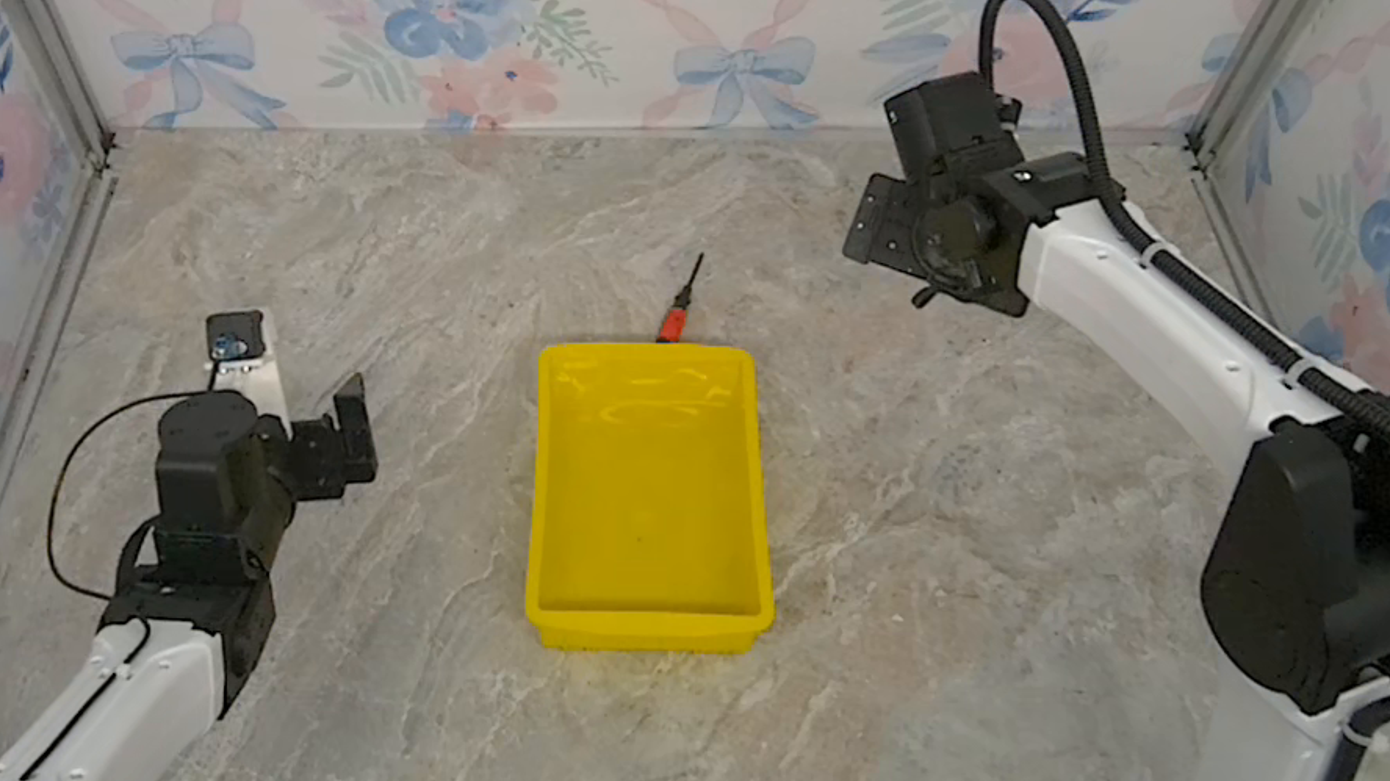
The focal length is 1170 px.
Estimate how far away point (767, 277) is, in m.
1.113
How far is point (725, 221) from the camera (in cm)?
115.8
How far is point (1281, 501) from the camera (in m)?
0.491
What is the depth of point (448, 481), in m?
0.981
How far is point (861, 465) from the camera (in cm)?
99.1
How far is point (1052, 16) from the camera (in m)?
0.685
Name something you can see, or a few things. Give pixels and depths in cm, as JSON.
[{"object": "yellow plastic bin", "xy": [648, 518], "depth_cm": 95.5}]
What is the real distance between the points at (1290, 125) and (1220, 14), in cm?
12.7
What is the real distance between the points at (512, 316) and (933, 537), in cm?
41.4
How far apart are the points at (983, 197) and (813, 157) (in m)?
0.543
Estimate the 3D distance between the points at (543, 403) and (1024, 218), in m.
0.430
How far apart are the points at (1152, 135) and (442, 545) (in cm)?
86.6
